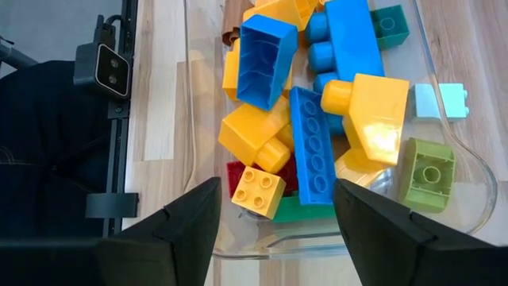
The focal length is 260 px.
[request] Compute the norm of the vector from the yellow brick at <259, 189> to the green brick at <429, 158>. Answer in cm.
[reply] 14.6 cm.
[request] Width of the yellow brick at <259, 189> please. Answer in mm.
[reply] 35 mm.
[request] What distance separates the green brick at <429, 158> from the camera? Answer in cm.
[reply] 21.5 cm.
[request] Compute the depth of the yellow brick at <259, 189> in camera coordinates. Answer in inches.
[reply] 7.9 in.
